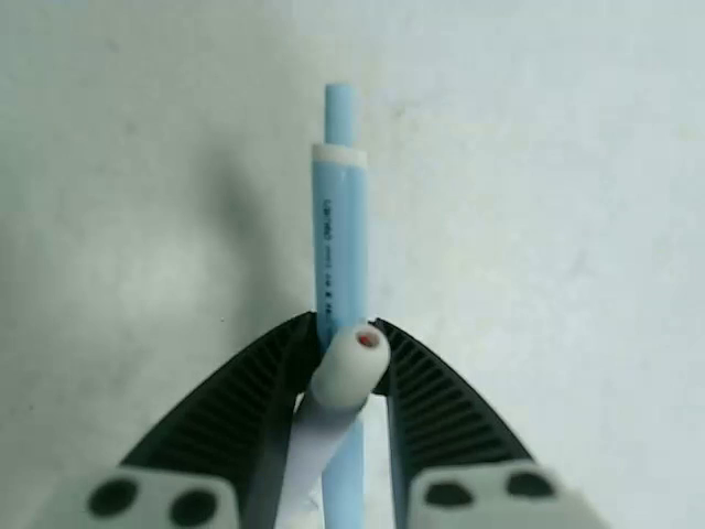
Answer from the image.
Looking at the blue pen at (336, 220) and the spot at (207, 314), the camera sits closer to the blue pen at (336, 220).
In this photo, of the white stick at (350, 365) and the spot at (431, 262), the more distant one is the spot at (431, 262).
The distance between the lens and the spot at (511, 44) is 0.143 m.
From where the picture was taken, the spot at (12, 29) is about 0.136 m away.
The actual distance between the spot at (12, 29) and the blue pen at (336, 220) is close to 0.107 m.
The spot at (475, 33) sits 0.142 m from the camera.
